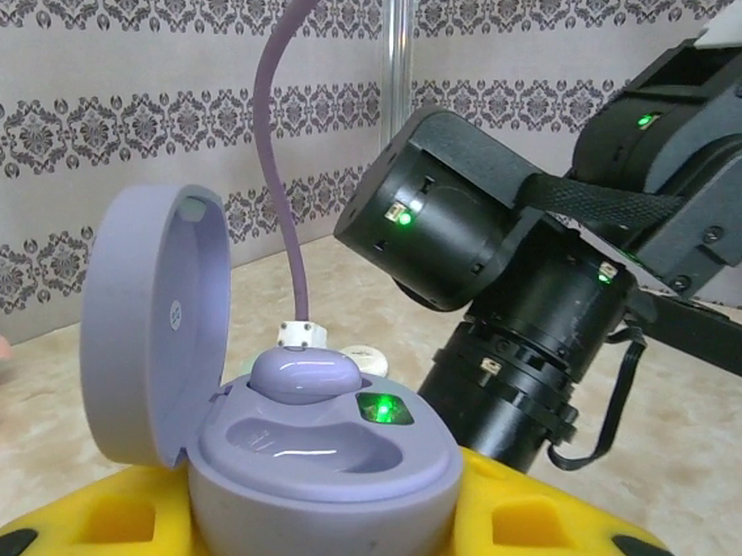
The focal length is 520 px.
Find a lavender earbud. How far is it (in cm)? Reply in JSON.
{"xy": [287, 374], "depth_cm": 9.1}
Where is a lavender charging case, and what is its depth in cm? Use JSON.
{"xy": [321, 502], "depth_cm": 5.9}
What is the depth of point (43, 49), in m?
0.494
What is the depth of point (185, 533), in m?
0.062
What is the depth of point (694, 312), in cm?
47.9
